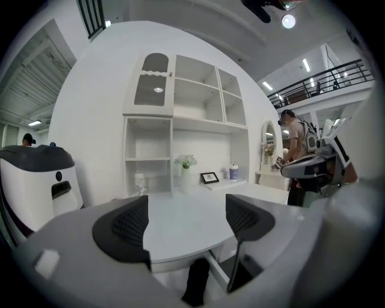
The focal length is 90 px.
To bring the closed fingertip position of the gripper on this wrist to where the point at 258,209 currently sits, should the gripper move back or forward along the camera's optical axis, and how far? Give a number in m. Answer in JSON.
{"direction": "back", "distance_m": 0.065}

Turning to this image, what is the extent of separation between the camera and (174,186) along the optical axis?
732mm

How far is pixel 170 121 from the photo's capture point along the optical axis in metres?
0.54

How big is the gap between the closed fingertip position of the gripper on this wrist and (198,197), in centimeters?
47.9

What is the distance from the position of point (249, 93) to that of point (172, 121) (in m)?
1.63

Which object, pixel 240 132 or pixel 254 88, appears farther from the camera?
pixel 254 88

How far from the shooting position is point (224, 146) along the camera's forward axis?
957mm

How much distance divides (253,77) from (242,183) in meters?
5.81

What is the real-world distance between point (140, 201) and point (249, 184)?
890 mm

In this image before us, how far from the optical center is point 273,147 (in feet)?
3.45

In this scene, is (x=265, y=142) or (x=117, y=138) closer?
(x=117, y=138)

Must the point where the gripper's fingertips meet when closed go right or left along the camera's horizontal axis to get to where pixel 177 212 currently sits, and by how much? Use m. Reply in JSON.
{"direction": "left", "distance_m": 0.068}

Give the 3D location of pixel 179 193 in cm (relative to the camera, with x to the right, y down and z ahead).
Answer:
(-7.8, 28.1, 58.6)

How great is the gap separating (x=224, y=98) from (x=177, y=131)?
0.57 meters

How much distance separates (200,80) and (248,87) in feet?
3.56

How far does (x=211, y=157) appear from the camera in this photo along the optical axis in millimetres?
894

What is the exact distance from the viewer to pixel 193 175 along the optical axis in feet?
2.69

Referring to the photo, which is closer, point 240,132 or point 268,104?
point 240,132

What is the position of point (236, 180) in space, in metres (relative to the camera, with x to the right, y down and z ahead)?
(0.449, 0.270, 0.804)

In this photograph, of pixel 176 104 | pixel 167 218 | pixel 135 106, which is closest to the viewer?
pixel 167 218

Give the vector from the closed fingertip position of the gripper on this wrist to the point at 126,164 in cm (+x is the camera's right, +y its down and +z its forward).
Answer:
(-36.7, 1.5, 33.9)

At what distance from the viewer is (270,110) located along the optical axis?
5.059ft

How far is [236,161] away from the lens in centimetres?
90.8

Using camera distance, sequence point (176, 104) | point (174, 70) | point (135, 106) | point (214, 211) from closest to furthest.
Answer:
point (214, 211), point (135, 106), point (174, 70), point (176, 104)

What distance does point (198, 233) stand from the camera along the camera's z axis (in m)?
0.24

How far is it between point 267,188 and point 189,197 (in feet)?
1.96

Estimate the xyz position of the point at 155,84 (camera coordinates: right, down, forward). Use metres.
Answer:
(-0.225, -0.444, 0.483)
